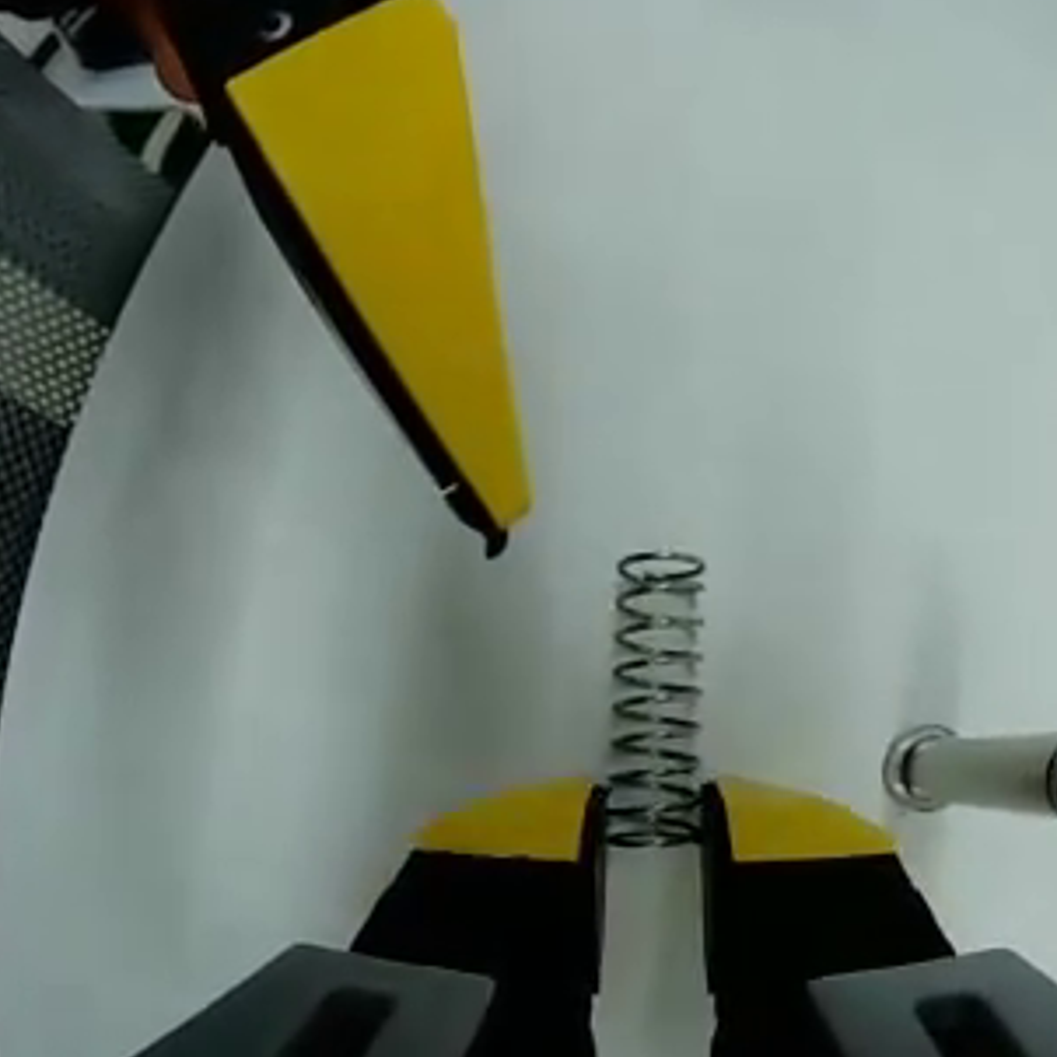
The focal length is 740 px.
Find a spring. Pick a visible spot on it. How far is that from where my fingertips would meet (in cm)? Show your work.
Where the fingertips would meet: pixel (648, 808), depth ≈ 12.5 cm
Spring: pixel (656, 596), depth ≈ 13.5 cm
Forward = object depth - fingertip depth = 13.5 - 12.5 = 1.0 cm
Right of the fingertips ≈ 0.1 cm
Down from the fingertips ≈ -3.8 cm
Straight-line distance = √(forward² + right² + down²) = √(1.0² + 0.1² + (-3.8)²) = 3.9 cm
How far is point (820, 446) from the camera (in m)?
0.148
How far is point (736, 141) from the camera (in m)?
0.180
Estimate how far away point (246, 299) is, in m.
0.163
